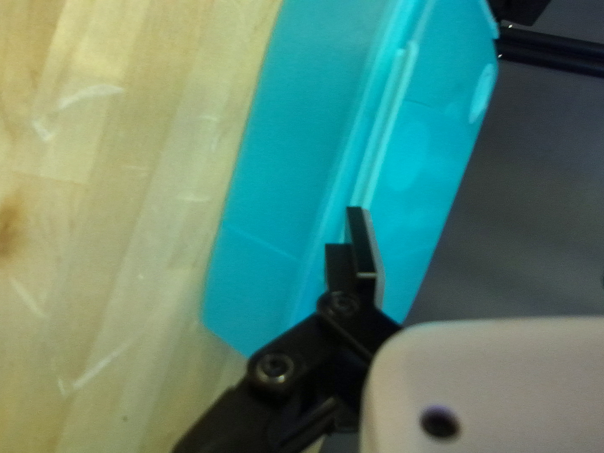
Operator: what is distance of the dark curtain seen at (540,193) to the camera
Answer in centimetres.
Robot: 66.5 centimetres
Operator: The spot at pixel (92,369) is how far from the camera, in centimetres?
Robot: 21.2 centimetres
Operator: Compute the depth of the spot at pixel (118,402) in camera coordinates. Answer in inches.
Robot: 9.3 inches
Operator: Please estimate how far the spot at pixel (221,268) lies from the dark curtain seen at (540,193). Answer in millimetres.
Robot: 589 millimetres
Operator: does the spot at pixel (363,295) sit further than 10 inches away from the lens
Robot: No
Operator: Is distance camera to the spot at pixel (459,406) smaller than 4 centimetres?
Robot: No
